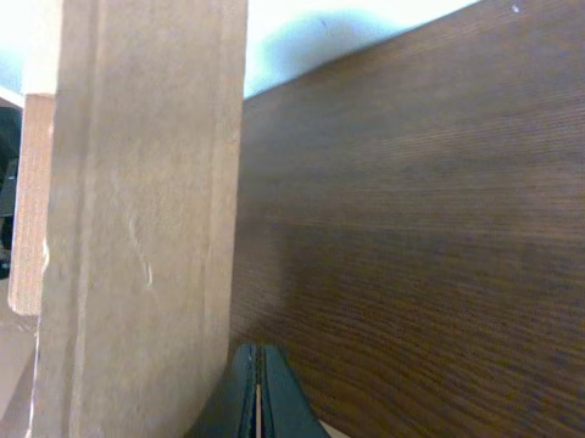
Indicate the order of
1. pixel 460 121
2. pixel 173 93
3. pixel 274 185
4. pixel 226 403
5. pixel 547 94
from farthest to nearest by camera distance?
pixel 274 185 → pixel 460 121 → pixel 547 94 → pixel 173 93 → pixel 226 403

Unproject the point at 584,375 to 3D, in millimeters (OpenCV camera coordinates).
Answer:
(93, 50, 134)

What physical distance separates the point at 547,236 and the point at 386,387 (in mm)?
91

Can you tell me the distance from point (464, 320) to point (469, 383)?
0.081 feet

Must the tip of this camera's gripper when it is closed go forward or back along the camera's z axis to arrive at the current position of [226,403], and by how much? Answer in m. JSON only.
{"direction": "back", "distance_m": 0.030}

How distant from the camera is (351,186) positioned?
0.254 m

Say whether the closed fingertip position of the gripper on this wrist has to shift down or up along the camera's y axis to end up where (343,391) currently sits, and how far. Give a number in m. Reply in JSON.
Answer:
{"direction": "down", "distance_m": 0.050}

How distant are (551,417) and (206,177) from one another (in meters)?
0.136

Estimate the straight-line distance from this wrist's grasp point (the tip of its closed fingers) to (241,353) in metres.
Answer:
0.011

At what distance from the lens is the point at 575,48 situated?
0.183 m

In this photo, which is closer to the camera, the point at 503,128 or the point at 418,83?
the point at 503,128

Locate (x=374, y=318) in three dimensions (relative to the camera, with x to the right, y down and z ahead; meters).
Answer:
(0.040, 0.049, 0.201)

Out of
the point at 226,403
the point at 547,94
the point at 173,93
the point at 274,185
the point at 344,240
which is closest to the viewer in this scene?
the point at 226,403

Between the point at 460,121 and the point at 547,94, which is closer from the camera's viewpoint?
the point at 547,94

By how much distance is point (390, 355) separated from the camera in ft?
0.611

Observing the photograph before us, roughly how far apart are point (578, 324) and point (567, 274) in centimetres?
1.8

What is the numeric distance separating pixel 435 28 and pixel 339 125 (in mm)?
84

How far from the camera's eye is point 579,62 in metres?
0.179

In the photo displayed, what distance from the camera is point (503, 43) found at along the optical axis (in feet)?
0.696

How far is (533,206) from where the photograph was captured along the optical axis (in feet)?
0.551

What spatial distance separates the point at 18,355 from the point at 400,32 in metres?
0.805

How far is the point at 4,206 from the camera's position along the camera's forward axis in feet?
0.789

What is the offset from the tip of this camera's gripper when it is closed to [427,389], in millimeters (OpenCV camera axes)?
(63, 36, 73)

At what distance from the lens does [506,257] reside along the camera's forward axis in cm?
16.7

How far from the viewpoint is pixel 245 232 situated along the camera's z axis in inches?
12.87

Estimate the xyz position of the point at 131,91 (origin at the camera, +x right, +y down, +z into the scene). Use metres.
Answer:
(-0.034, -0.026, 0.079)

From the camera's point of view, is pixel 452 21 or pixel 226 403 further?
pixel 452 21
